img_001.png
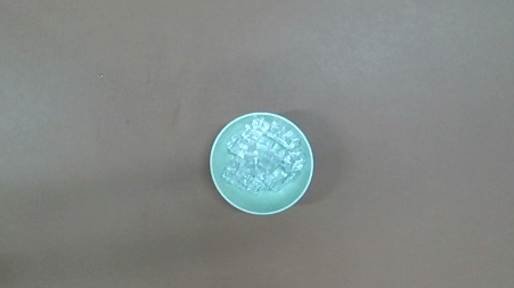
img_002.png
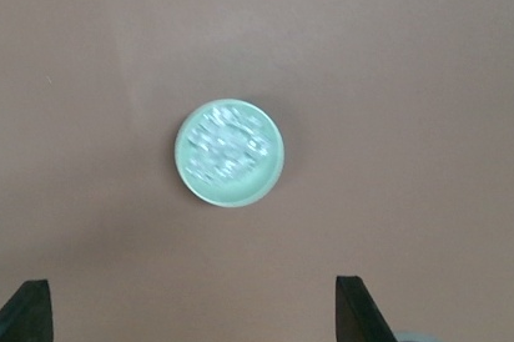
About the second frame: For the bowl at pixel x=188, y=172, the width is 13.9 cm.
